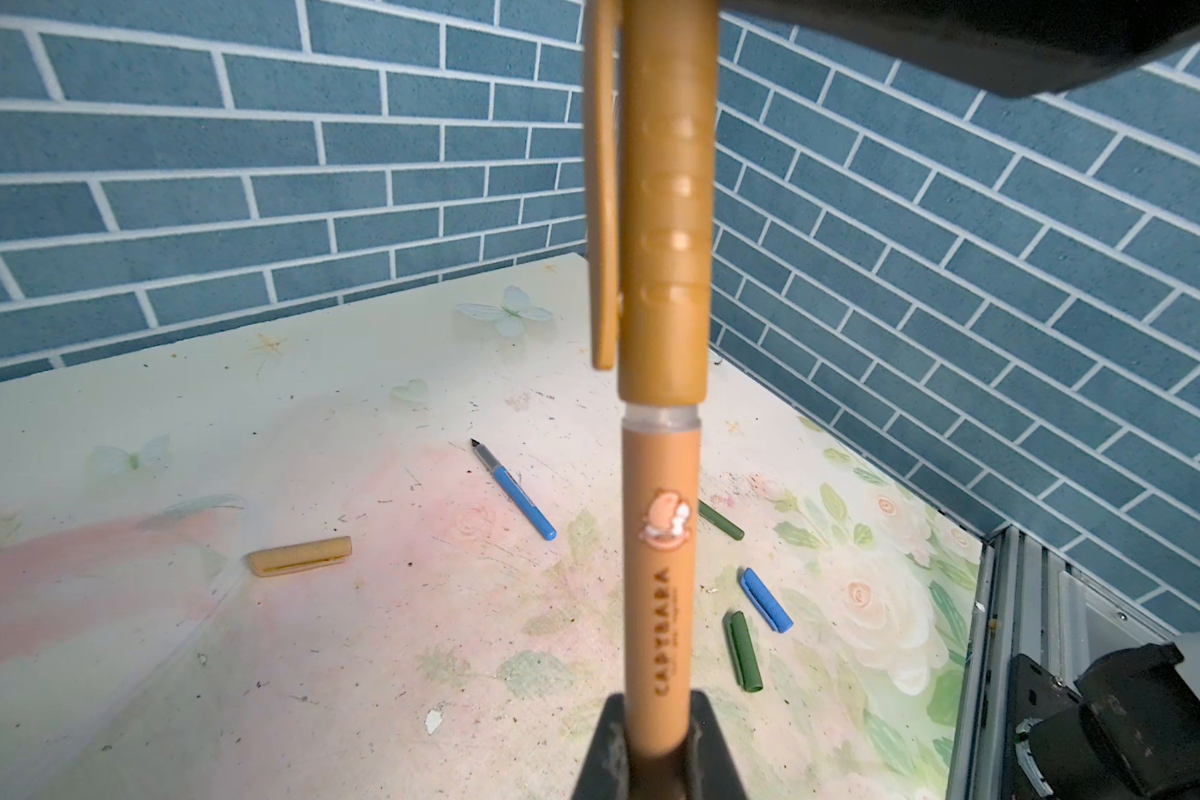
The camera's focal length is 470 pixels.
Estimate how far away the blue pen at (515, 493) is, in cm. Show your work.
Actual size ≈ 12.1 cm
Opposite edges: (471, 439), (553, 539)
Apparent size = √((553 - 471)² + (539 - 439)²) = 129 px
Depth = focal length × actual size / apparent size = 470 × 12.1 / 129 = 44.1 cm
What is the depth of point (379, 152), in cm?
47.1
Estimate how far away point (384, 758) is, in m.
0.274
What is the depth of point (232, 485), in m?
0.353
